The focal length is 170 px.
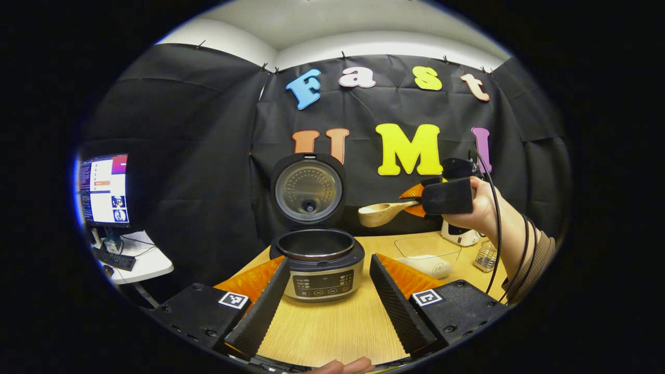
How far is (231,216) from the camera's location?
761 millimetres

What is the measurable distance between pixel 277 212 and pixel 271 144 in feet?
1.92

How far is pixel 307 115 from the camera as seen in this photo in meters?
0.84

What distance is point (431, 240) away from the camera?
2.056ft

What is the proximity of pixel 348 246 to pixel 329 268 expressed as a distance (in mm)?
74

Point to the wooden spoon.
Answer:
[382, 212]

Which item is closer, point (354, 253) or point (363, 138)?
point (354, 253)

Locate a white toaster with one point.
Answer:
[462,236]

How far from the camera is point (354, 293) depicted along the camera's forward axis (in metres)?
0.32

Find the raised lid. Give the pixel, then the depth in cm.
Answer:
(309, 189), 44.0 cm

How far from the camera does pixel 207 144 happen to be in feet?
2.08

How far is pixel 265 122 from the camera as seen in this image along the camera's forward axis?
2.842 feet

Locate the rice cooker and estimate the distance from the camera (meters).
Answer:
(318, 262), 0.272 meters

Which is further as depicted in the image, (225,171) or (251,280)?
(225,171)

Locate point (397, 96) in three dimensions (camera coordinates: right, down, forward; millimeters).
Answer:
(342, -542, 681)

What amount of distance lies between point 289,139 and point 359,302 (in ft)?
2.84

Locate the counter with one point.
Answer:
(337, 322)

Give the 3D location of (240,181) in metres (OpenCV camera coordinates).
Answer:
(-0.505, -0.046, 0.817)

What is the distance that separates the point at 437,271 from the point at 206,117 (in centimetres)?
116.7

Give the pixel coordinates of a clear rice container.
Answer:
[429,252]

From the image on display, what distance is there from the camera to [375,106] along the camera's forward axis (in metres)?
0.72

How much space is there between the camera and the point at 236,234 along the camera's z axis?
76.9 cm

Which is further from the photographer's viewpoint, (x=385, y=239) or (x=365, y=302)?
(x=385, y=239)
